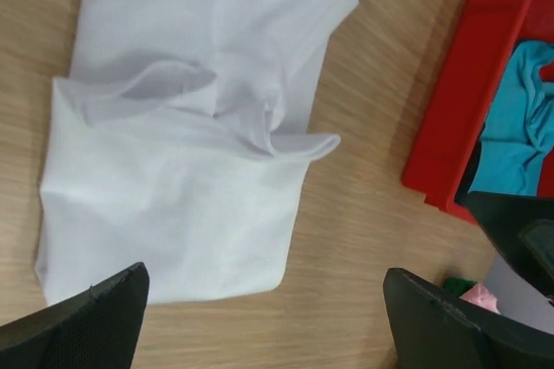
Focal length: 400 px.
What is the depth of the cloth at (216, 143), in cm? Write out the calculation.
Actual span ≈ 20.7 cm
Opposite edges: (50, 133), (330, 151)
Span in pixels = √((330 − 50)² + (151 − 133)²) = 281 px
Depth = focal length × actual span ÷ span in pixels = 400 × 20.7 ÷ 281 = 29.5 cm
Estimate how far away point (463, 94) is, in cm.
44.7
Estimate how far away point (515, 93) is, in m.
0.588
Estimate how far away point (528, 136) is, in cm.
63.8
